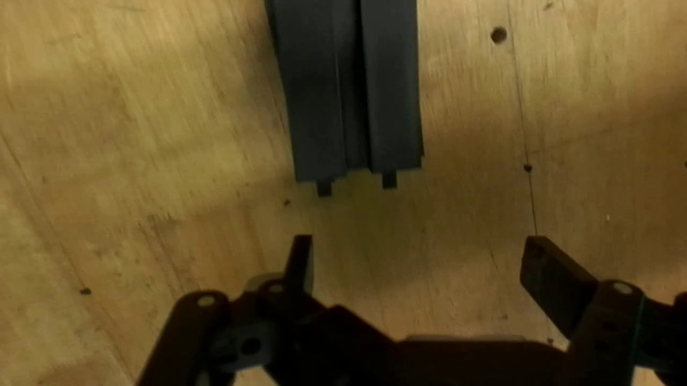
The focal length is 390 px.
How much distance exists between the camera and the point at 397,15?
0.630 ft

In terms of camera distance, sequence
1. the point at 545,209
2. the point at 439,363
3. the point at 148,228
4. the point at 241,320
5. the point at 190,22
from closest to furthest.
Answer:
the point at 439,363
the point at 241,320
the point at 190,22
the point at 148,228
the point at 545,209

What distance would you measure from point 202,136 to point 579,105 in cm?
24.2

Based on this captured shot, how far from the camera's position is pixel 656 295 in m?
0.309

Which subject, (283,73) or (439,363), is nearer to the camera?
(439,363)

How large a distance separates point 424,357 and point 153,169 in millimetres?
214

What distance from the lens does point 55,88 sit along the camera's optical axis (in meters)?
0.222

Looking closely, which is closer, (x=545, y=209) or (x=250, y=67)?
(x=250, y=67)

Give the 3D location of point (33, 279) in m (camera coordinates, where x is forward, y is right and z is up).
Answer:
(0.251, -0.198, -0.053)

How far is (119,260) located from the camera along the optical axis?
0.253 m

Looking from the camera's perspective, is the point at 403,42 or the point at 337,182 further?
the point at 337,182

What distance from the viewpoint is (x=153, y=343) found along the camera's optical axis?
0.892 feet

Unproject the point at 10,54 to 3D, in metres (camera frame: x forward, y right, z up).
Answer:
(0.215, -0.182, 0.077)

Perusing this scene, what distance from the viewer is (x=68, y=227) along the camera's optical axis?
0.244 m

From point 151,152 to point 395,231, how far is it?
16.2 cm

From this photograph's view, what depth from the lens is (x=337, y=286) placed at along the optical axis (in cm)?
27.5

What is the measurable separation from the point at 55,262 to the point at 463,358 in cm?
26.4

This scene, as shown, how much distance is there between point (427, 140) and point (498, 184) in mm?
60

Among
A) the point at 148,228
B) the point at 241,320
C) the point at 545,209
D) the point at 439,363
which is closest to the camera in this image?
the point at 439,363

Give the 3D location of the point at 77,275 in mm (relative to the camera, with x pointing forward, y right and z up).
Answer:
(253, -172, -52)

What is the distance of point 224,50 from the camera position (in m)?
0.226

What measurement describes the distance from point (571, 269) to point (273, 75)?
0.598ft

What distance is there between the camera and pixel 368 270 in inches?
10.80
